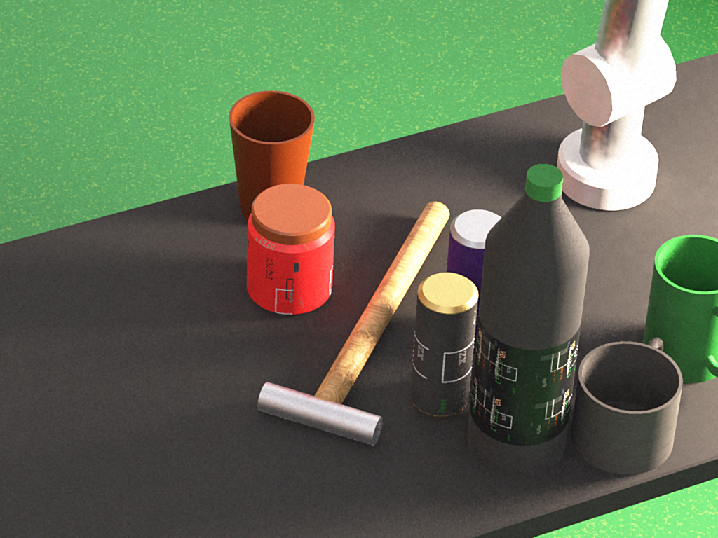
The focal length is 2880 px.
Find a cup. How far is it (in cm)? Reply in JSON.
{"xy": [269, 142], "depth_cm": 269.8}
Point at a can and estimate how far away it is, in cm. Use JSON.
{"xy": [444, 344], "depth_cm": 253.1}
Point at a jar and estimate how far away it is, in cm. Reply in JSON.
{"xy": [290, 249], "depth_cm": 263.0}
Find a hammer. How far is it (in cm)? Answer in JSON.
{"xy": [359, 346], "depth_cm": 262.5}
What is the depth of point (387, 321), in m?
2.666
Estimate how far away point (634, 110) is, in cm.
276.4
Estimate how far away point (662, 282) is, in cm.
258.5
